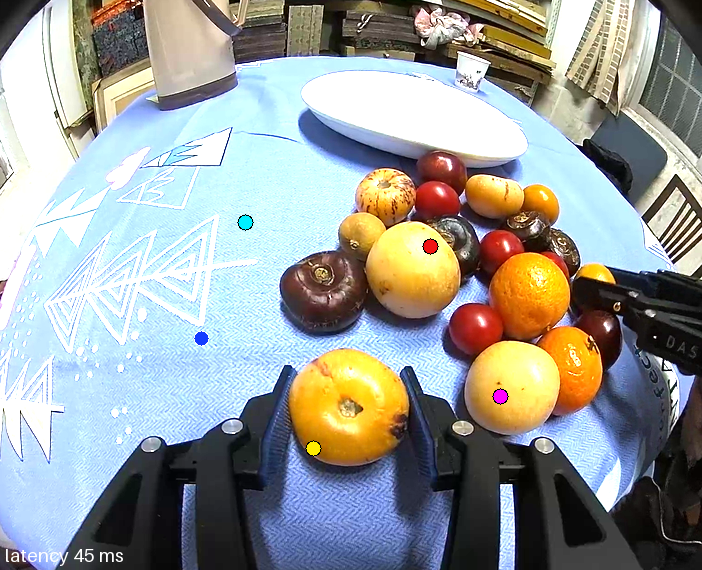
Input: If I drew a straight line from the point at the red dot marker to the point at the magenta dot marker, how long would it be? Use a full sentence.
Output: The vector from the point at the red dot marker to the point at the magenta dot marker has a length of 70 mm.
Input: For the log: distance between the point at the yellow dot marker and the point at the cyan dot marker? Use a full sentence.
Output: The distance of the point at the yellow dot marker from the point at the cyan dot marker is about 150 mm.
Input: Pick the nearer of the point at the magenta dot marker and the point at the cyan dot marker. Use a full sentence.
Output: From the camera's viewpoint, the closer of the point at the magenta dot marker and the point at the cyan dot marker is the point at the magenta dot marker.
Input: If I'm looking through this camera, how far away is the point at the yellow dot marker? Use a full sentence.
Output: In this image, the depth of the point at the yellow dot marker is roughly 85 mm.
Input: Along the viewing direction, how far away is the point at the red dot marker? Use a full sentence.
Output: In this image, the depth of the point at the red dot marker is roughly 119 mm.
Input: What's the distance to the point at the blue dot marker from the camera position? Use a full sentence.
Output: The distance from the camera to the point at the blue dot marker is 131 mm.
